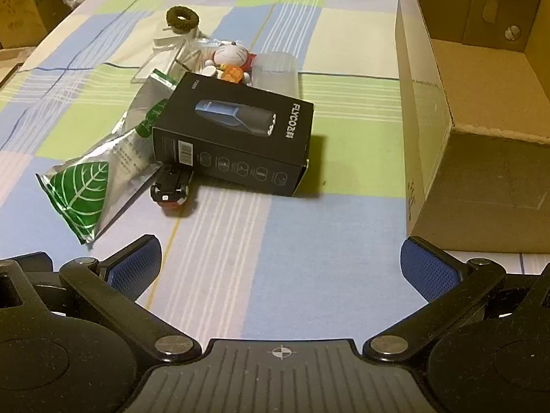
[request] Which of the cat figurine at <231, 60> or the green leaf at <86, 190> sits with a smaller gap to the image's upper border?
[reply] the cat figurine
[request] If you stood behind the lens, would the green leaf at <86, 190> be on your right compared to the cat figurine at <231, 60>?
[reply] no
